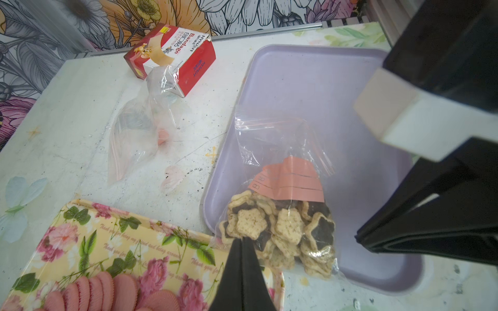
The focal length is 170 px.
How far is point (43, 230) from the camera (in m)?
0.24
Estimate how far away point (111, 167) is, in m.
0.27
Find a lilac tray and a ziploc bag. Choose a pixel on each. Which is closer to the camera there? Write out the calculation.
Lilac tray: at (310, 81), depth ~ 28.2 cm
Ziploc bag: at (277, 210), depth ~ 17.0 cm
Compare the depths: 17.0 < 28.2
Closer to the camera: ziploc bag
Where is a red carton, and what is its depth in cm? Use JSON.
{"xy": [180, 48], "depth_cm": 31.0}
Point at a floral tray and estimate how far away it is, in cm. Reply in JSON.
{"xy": [97, 238], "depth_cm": 22.4}
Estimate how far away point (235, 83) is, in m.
0.31
